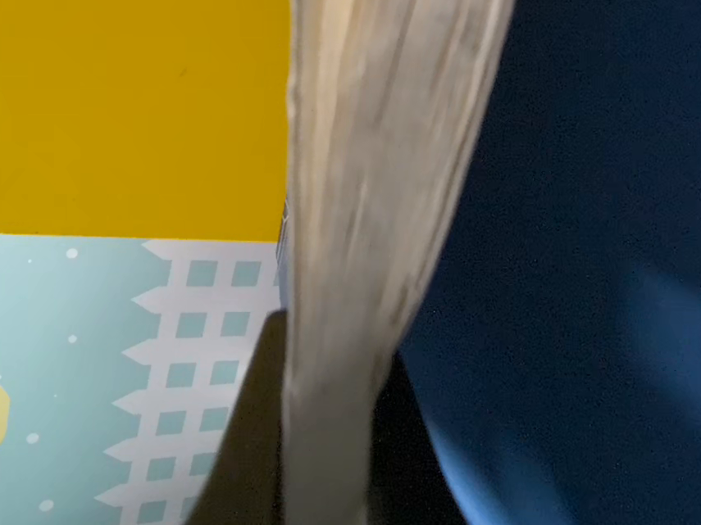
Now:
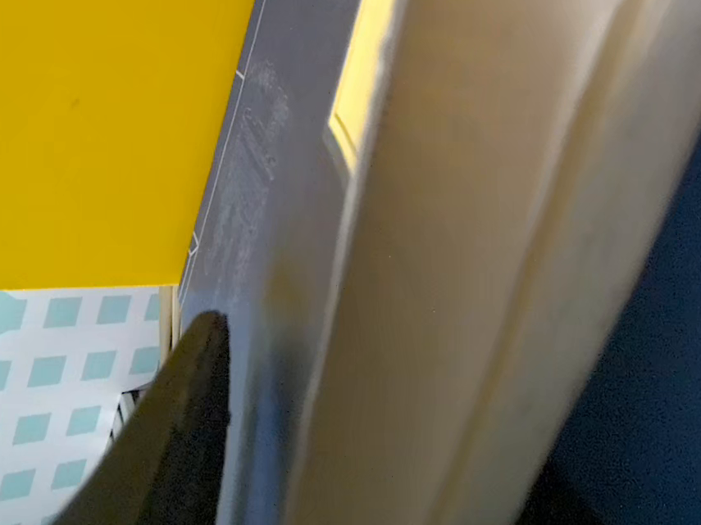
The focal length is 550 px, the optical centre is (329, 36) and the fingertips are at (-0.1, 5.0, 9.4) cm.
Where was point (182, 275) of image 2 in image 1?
[279, 236]
